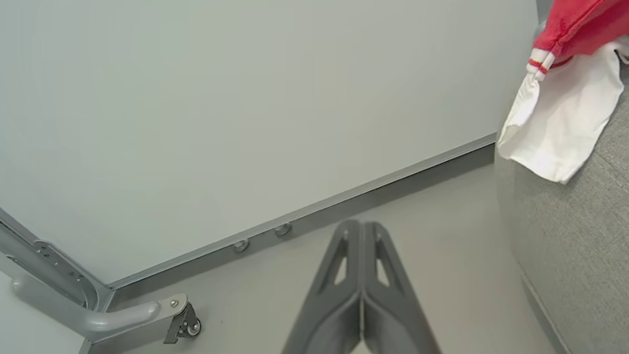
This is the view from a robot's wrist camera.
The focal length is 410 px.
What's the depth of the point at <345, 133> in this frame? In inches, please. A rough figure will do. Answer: Around 27 inches.
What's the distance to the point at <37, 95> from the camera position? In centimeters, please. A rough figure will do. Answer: Around 64 centimeters.
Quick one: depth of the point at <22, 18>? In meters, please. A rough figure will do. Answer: I'd estimate 0.57 meters.
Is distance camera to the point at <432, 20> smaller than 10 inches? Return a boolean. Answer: False
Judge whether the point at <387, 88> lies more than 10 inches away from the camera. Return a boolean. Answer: True
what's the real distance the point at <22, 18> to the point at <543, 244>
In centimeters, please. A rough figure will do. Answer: I get 69 centimeters.
